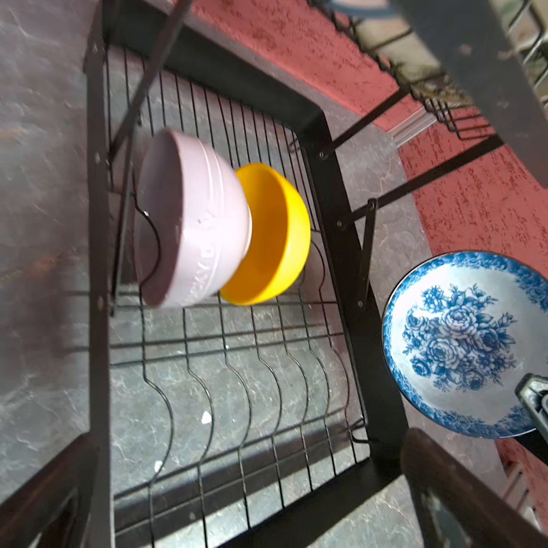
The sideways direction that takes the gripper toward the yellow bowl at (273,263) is right.
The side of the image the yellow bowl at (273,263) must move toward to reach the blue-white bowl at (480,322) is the right.
